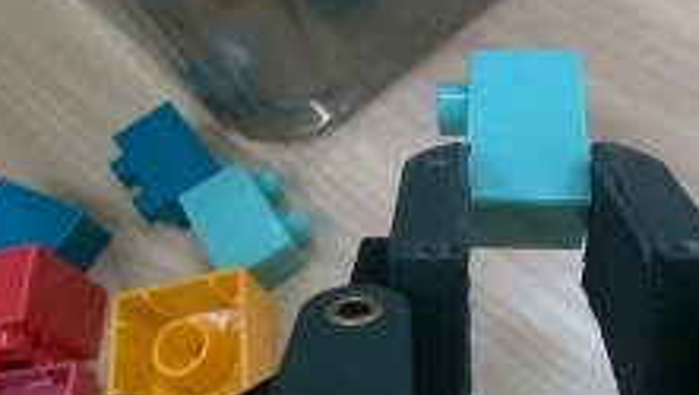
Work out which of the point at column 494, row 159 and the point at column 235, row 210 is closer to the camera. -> The point at column 494, row 159.
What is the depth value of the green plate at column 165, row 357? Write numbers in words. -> Not in this picture.
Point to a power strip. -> Not in frame.
